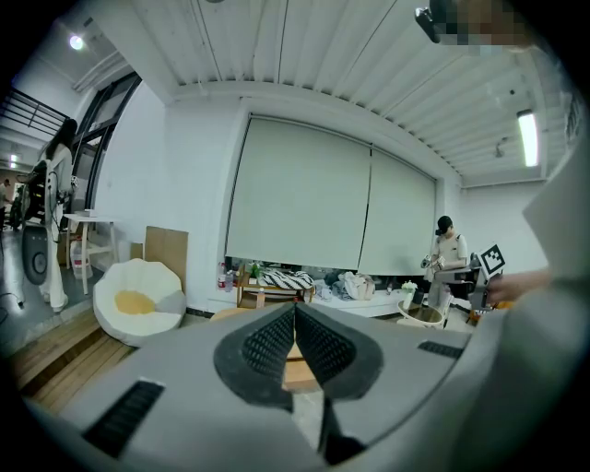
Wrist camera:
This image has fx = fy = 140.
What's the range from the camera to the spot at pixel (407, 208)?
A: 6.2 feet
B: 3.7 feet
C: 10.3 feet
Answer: A
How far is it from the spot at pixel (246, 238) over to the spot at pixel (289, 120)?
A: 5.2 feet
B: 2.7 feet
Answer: A
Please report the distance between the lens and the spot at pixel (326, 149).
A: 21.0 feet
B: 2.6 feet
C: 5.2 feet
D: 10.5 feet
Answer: C
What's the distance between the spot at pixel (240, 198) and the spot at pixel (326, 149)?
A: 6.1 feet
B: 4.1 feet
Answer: B
